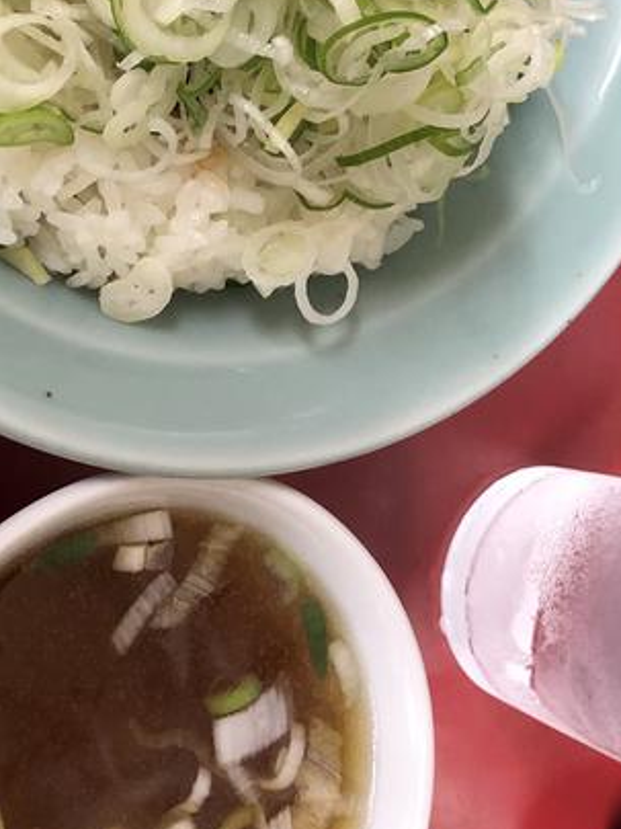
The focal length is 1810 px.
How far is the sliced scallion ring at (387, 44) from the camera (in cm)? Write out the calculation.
Endpoints: (311, 62), (446, 31)
Physical size ~ 2.2 cm
Size in the image = sqrt((446 - 311)**2 + (62 - 31)**2) = 139 px
Distance from the camera = focal length * physical size / size in the image = 1810 * 2.2 / 139 = 28.6 cm
